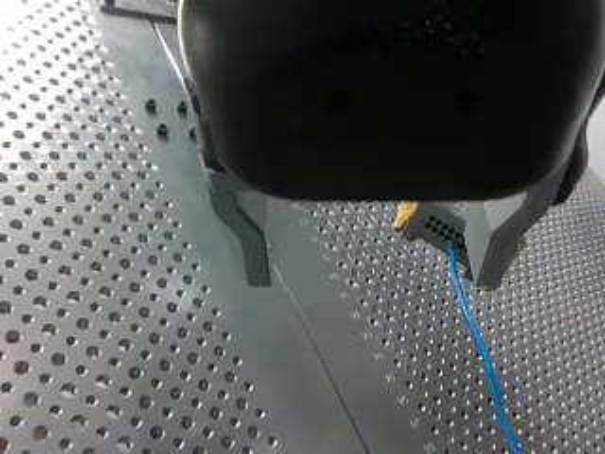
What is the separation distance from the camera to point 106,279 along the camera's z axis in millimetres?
395

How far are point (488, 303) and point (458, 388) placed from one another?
5.07 inches

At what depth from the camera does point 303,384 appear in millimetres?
417

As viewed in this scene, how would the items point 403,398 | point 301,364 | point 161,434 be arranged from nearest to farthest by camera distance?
point 161,434 < point 301,364 < point 403,398

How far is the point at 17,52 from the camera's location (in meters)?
0.485

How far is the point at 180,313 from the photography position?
0.406 m

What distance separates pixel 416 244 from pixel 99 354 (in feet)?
1.118

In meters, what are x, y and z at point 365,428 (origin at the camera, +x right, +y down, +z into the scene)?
(0.047, 0.149, 0.419)

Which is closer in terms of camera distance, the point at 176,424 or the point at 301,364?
the point at 176,424

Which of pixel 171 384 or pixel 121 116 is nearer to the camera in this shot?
pixel 171 384

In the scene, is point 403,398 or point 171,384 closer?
point 171,384

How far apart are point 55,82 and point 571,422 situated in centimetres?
55.3

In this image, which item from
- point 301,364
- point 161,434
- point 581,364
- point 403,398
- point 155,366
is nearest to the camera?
point 161,434

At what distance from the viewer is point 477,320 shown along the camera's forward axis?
56.0 centimetres

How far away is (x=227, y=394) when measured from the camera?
1.260 ft

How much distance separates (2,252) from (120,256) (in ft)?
0.235

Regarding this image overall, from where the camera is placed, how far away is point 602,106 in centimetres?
136.1

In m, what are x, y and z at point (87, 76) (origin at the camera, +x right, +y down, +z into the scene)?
(-0.183, -0.128, 0.508)

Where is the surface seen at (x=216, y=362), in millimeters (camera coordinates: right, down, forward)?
(-59, 93, 395)

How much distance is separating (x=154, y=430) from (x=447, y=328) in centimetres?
29.1

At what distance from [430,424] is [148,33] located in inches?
17.88

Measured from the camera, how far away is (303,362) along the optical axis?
1.409ft

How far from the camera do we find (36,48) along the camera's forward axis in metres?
0.499
